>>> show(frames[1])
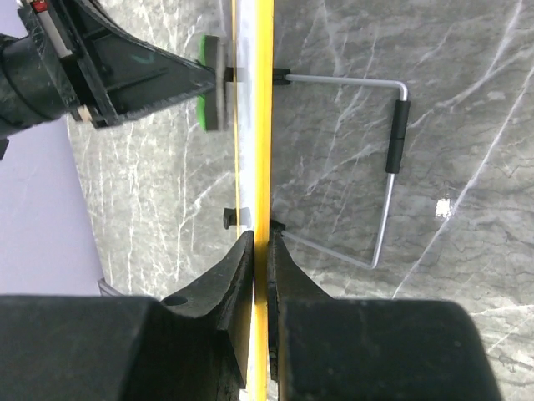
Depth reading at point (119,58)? 25 cm
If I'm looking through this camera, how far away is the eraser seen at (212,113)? 27 cm
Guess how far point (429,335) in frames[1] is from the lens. 3 cm
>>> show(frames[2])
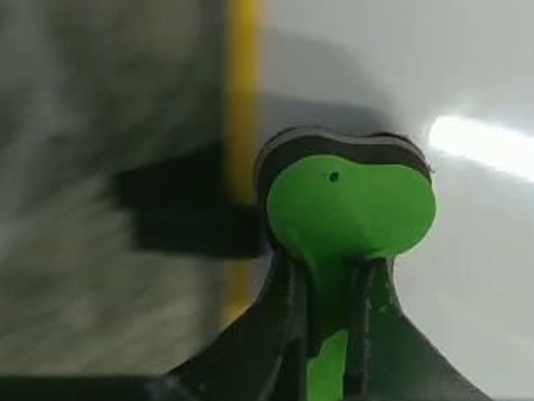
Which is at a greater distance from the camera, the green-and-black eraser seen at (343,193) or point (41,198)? point (41,198)
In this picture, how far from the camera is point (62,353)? 18 cm
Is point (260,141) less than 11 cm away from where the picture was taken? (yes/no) no
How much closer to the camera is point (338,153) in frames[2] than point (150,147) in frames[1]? 33 cm
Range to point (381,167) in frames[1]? 26 cm
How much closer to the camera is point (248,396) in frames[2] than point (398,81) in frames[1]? 16 cm
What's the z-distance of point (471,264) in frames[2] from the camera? 17 cm
